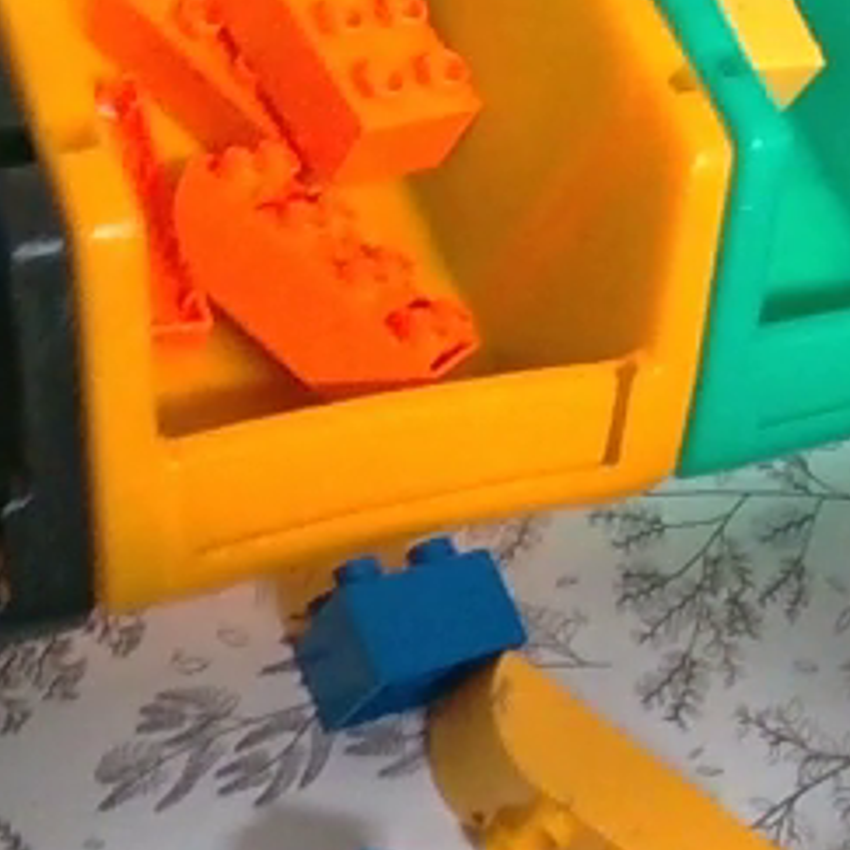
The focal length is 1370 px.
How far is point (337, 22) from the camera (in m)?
0.266
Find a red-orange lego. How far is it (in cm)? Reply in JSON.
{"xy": [362, 82], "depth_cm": 26.4}
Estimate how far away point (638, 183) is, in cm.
24.8
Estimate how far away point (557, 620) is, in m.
0.286
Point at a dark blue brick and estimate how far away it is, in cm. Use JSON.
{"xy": [386, 641], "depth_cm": 23.9}
